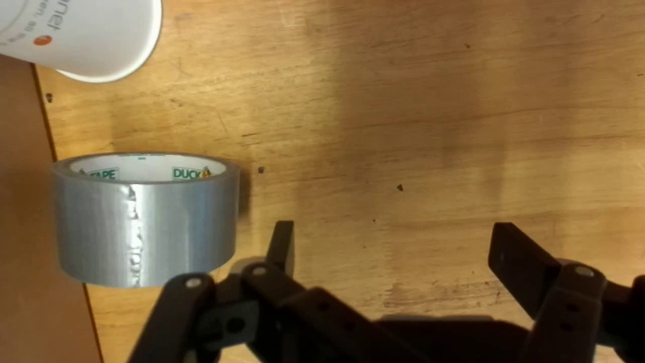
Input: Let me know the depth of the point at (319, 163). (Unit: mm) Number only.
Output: 243
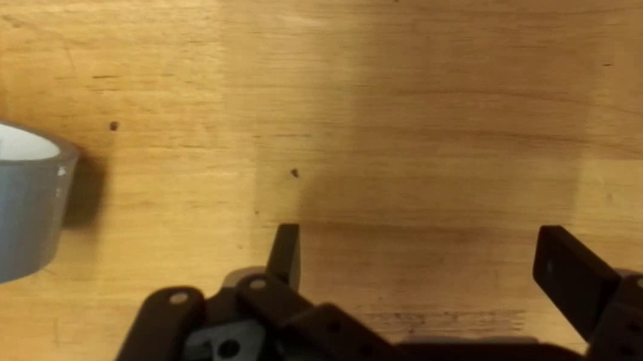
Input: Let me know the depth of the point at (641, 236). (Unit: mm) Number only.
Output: 219
